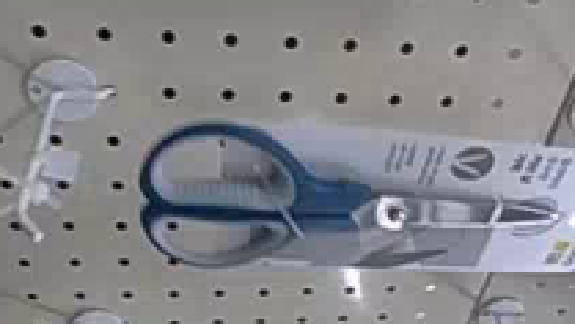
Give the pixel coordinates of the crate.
not in frame
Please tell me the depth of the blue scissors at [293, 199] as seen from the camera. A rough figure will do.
9 in
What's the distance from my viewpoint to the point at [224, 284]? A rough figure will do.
15 in
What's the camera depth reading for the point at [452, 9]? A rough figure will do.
11 in
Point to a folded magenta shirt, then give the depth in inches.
not found
